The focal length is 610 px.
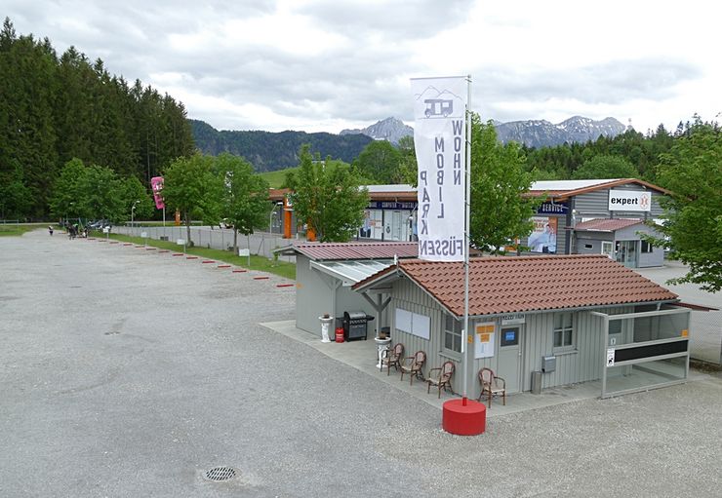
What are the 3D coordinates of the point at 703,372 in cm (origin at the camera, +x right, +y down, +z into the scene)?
(890, 322, 1580)

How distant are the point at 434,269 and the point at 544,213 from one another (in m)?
29.0

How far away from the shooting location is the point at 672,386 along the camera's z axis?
14531 millimetres

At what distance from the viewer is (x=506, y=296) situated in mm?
13453

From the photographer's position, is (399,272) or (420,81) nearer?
(420,81)

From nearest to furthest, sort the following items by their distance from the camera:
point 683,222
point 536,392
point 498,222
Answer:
point 536,392
point 683,222
point 498,222

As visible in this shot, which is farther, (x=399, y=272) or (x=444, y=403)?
(x=399, y=272)

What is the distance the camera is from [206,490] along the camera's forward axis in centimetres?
884

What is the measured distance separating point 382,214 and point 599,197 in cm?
1902

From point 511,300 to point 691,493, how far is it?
525cm

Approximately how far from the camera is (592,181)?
145 ft

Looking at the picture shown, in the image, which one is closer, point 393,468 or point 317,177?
point 393,468

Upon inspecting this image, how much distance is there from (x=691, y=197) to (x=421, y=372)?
9.47m

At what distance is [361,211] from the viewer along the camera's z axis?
1405 inches

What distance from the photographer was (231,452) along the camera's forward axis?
33.6 feet

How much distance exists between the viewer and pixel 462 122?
1080cm

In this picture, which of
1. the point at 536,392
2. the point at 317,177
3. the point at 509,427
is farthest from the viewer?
the point at 317,177

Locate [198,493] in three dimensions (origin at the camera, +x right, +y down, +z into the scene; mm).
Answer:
(-2336, 3522, 8750)

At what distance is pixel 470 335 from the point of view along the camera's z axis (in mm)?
12898

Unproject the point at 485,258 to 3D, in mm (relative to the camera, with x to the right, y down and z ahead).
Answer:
(3075, 241, 15039)

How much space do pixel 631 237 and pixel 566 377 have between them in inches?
1091

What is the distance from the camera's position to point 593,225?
38.8 meters

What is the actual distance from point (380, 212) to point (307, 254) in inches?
1372
